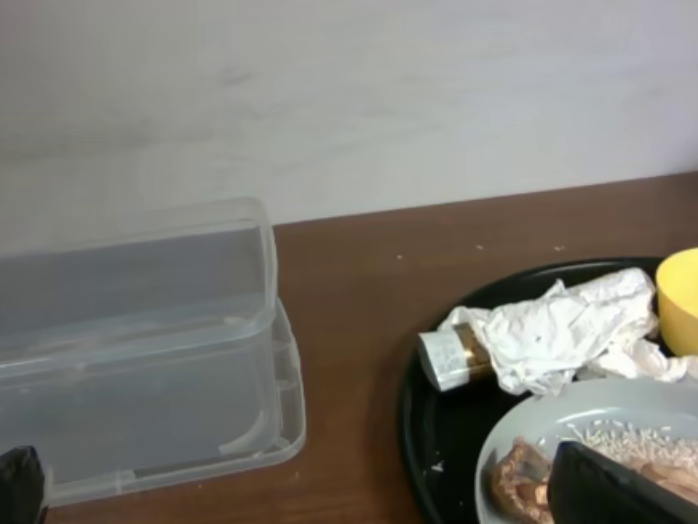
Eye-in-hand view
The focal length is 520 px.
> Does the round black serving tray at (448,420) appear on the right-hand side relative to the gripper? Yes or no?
Yes
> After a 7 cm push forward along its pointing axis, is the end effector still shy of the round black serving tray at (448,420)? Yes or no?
Yes
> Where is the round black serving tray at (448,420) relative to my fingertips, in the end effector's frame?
9.2 cm right / 14.4 cm down / 18.4 cm forward
